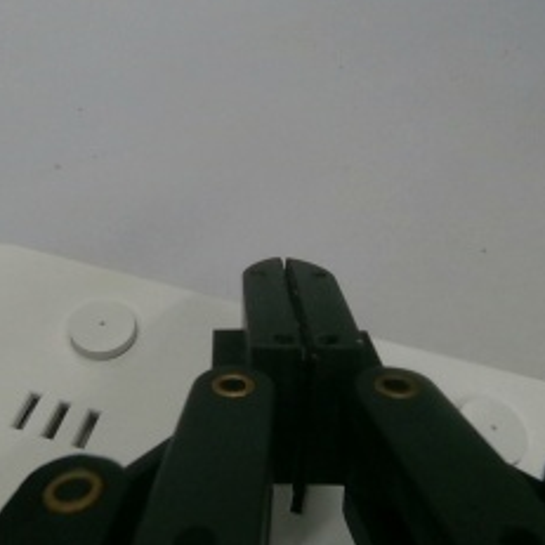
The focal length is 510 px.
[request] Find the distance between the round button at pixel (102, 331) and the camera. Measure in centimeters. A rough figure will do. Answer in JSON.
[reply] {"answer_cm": 11}
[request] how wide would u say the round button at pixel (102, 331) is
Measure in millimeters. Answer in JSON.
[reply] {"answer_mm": 14}
